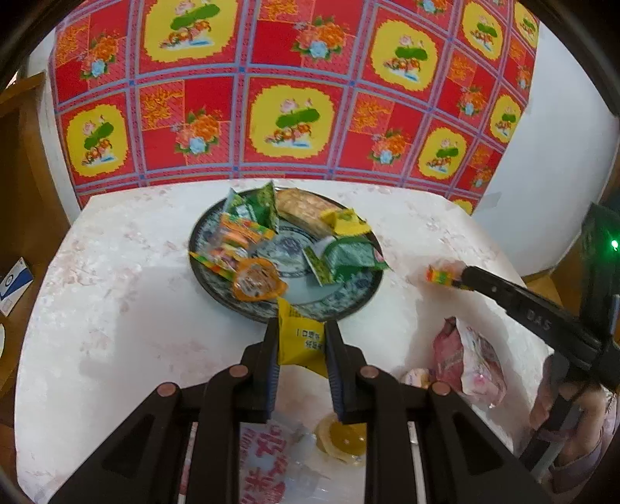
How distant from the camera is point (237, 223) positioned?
195 millimetres

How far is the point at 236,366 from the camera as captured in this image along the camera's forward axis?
0.263 feet

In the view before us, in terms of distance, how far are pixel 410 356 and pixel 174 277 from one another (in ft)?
0.68

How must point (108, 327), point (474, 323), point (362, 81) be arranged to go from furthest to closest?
point (362, 81) → point (474, 323) → point (108, 327)

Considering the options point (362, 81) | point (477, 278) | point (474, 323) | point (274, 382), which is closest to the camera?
point (274, 382)

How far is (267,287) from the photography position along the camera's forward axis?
0.553ft

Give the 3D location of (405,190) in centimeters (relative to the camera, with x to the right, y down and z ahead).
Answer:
(18.0, -12.6, 36.4)

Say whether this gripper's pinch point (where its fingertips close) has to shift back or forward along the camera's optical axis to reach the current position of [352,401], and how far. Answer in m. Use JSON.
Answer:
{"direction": "back", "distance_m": 0.063}

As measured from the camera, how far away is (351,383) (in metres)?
0.07

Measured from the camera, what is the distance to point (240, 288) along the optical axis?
0.524 ft

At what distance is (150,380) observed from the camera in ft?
0.40

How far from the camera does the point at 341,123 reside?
0.973 ft

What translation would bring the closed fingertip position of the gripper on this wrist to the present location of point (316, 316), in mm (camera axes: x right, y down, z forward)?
(12, 3, 35)

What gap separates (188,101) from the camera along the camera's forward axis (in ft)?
0.74

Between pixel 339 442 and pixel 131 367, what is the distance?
14.6 centimetres

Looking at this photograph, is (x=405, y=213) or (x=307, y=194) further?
(x=405, y=213)

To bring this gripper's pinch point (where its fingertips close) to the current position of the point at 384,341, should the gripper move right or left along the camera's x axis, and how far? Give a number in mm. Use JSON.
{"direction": "right", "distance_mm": 68}

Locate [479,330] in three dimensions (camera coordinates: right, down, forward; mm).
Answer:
(189, 69, 191)

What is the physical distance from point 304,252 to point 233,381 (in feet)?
0.51

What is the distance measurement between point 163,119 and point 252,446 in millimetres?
351

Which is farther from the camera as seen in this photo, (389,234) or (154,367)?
(389,234)

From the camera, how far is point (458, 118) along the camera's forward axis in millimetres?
298

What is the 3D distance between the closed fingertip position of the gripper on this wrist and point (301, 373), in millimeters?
43

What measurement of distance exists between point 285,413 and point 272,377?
0.235 feet

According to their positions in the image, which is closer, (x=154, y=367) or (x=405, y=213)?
(x=154, y=367)

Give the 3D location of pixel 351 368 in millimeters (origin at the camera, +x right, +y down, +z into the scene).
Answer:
(19, 39, 82)

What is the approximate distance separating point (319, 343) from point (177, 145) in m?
0.31
